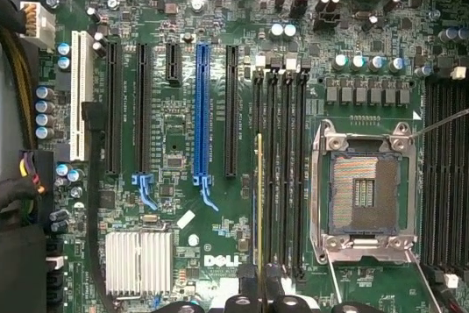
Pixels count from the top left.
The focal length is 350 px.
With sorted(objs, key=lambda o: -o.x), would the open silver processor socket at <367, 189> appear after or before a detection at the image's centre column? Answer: before
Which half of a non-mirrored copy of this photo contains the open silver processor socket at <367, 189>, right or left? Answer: right
